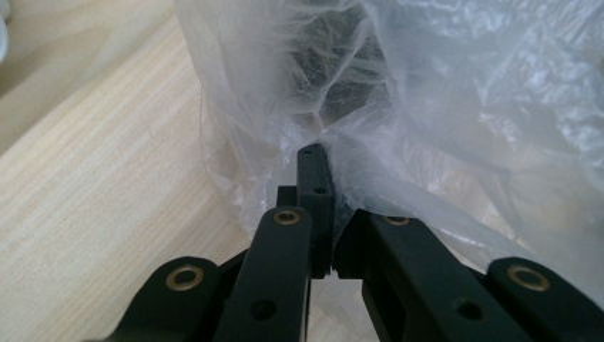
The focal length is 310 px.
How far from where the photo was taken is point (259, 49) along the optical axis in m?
0.14

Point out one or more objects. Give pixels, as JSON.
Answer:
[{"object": "bag", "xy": [428, 107]}]

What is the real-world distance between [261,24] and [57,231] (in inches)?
4.63

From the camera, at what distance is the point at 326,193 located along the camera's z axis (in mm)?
81

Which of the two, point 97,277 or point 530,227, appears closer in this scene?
point 97,277

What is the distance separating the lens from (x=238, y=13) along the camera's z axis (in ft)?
0.46

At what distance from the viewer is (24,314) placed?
0.11 meters

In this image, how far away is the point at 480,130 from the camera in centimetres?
15.3

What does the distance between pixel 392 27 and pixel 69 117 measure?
0.15 m

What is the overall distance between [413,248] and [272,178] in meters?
0.06

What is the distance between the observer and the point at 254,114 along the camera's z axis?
12.7 cm

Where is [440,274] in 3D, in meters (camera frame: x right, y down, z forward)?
(0.027, 0.020, 0.058)

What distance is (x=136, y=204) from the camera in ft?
0.40

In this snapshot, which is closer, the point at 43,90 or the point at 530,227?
the point at 43,90

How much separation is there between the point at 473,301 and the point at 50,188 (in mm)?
143

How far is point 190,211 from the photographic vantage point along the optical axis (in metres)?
0.13

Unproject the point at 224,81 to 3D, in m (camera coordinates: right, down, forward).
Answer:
(-0.033, -0.038, 0.132)
